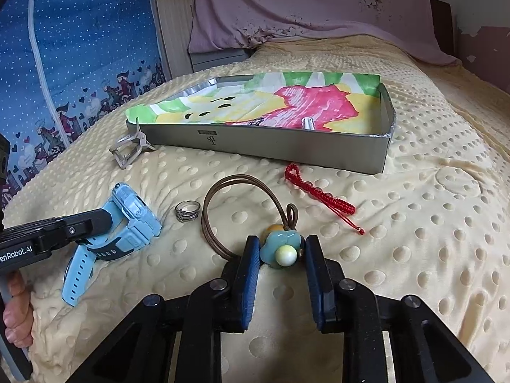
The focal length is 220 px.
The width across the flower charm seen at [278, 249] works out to 1.9 cm.
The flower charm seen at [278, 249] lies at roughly 10.9 cm from the camera.
